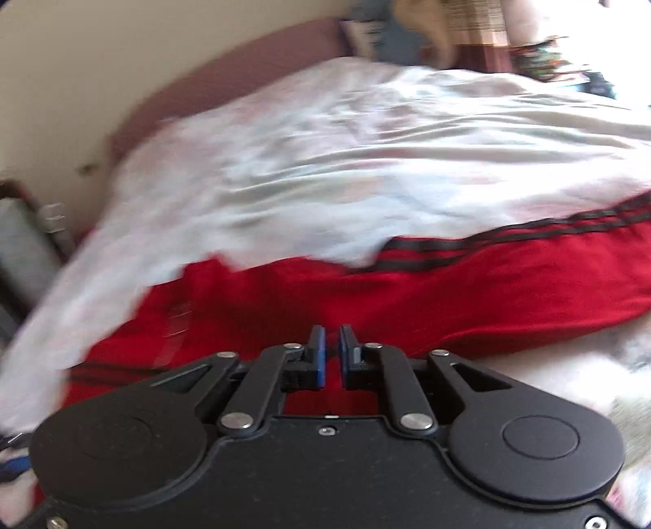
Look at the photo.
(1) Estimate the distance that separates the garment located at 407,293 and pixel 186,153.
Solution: About 132.0 cm.
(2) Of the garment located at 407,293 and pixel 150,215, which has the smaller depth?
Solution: The garment located at 407,293.
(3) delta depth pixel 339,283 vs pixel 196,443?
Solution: About 20.3 cm.
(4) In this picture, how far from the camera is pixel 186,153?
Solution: About 121.5 cm.
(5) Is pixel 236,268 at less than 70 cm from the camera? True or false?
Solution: True.
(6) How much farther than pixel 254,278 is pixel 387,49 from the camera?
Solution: About 98.9 cm.
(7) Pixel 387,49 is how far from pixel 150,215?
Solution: About 138.6 cm.
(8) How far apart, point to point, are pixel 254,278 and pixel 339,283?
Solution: About 9.9 cm.
